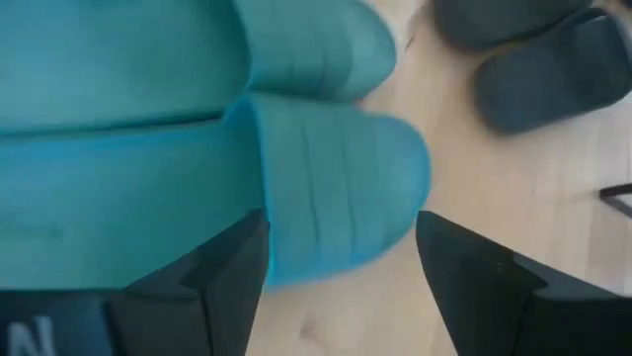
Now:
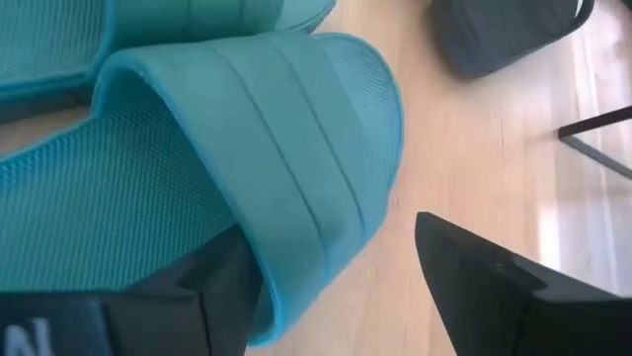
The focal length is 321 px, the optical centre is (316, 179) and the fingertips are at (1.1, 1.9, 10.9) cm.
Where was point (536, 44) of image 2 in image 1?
[576, 111]
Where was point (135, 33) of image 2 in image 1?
[261, 81]
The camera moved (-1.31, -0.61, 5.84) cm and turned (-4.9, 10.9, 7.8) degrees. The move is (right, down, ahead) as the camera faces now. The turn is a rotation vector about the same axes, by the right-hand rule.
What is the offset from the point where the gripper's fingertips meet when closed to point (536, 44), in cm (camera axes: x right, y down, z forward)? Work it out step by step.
Match in image 1: (576, 111)
Lens distortion: small
With the camera's turn undone = (576, 111) rotated by (4.9, -10.9, -7.8) degrees = (481, 64)
Parallax in x = 481 - 536 = -55 px
Pixels from centre = 481 - 316 = 165 px
Depth = (focal length * move right - pixels from centre * move ahead) / parallax = (321 * (-1.31) - 165 * 5.84) / (-55) = (-420.51 - 963.6) / (-55) = -1384.11 / (-55) = 25.2 cm
Right of the camera: about 17.6 cm
Down from the camera: about -10.6 cm
From the fingertips = (right, down, depth) - fingertips = (17.6, -10.6, 25.2) - (1.1, 1.9, 10.9) = (16.5, -12.5, 14.3) cm
Is that point where the fingertips would close? no
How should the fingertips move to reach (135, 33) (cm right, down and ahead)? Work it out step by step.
Match in image 1: (261, 81)
Lens distortion: small
With the camera's turn undone = (261, 81) rotated by (4.9, -10.9, -7.8) degrees = (176, 57)
Parallax in x = 176 - 135 = 41 px
Pixels from centre = 176 - 316 = -140 px
Depth = (focal length * move right - pixels from centre * move ahead) / parallax = (321 * (-1.31) - (-140) * 5.84) / 41 = (-420.51 - (-817.6)) / 41 = 397.09 / 41 = 9.7 cm
Right of the camera = (x - centre x) * depth / focal length = (135 - 316) * 9.7 / 321 = -5.5 cm
Down from the camera = (y - centre y) * depth / focal length = (33 - 179) * 9.7 / 321 = -4.4 cm
From the fingertips = (right, down, depth) - fingertips = (-5.5, -4.4, 9.7) - (1.1, 1.9, 10.9) = (-6.6, -6.3, -1.2) cm
Is that point where the fingertips would close? no
